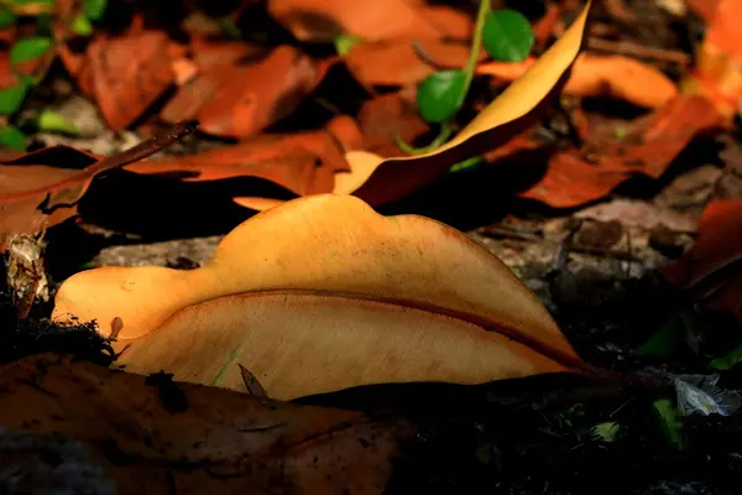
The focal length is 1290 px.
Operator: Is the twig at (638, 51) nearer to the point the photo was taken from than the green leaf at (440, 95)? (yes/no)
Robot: no
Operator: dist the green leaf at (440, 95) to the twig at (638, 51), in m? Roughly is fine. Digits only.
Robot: 0.09
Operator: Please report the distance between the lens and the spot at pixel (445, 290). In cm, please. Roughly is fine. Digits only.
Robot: 23
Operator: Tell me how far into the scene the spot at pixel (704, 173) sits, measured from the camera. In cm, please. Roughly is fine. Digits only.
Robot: 32
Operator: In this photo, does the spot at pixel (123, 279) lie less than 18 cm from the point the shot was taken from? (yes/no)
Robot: no
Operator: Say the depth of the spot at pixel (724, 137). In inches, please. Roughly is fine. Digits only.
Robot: 13
